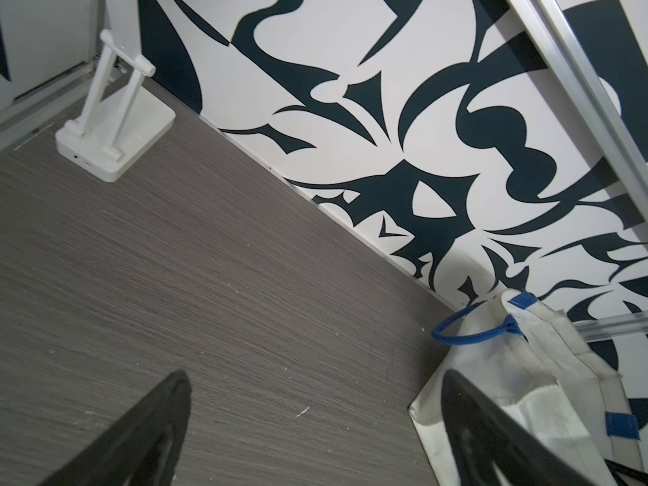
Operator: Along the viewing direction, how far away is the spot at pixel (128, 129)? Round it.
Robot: ~0.34 m
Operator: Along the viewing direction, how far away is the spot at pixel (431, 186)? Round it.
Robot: ~0.53 m
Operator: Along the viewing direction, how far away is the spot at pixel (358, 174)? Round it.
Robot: ~0.54 m
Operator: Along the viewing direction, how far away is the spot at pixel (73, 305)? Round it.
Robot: ~0.26 m
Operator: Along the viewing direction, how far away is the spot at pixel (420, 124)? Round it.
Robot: ~0.45 m
